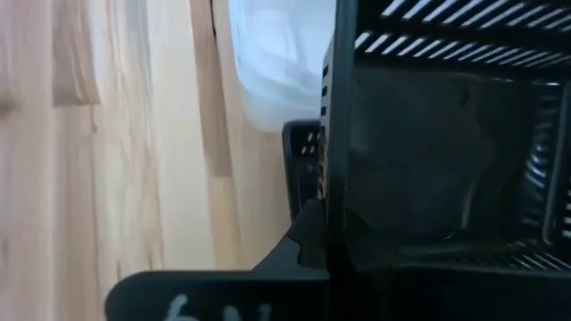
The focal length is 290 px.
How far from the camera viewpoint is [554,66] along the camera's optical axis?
19.5 cm

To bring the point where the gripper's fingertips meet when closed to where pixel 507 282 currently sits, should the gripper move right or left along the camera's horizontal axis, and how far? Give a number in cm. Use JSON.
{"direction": "right", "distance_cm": 1.7}

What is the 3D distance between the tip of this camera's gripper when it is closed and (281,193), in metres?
0.14

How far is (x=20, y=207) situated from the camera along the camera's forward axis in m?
0.25

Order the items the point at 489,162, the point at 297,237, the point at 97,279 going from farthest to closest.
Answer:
the point at 97,279 > the point at 489,162 > the point at 297,237

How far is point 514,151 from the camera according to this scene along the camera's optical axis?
0.21m

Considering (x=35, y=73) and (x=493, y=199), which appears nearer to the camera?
(x=493, y=199)

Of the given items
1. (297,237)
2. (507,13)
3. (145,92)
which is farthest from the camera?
(145,92)

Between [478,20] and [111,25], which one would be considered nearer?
[478,20]

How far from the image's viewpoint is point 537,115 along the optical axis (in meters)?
0.21

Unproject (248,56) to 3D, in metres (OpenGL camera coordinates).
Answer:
(-0.035, 0.098, -0.271)

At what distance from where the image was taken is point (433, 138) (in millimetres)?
202

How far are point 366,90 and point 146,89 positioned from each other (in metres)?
0.22

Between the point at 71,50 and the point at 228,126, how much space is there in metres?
0.19

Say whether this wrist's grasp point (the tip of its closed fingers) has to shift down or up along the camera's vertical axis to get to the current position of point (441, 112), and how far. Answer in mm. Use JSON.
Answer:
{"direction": "up", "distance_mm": 53}

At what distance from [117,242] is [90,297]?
4.6 cm

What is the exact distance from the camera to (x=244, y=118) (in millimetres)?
255

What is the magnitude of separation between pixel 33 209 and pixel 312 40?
0.29 metres

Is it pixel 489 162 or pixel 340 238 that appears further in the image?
pixel 489 162

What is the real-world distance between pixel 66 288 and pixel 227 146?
0.18m

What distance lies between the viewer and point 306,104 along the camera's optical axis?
10.58 inches

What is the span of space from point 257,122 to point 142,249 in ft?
0.50

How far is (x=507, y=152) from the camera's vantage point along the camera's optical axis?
211 millimetres

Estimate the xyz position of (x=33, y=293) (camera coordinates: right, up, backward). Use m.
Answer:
(-0.204, -0.107, -0.233)

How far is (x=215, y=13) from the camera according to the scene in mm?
326

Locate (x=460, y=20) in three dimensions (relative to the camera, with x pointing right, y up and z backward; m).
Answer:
(0.092, 0.075, -0.152)

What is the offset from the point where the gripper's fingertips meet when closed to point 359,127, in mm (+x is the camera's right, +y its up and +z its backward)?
(38, 41, -83)
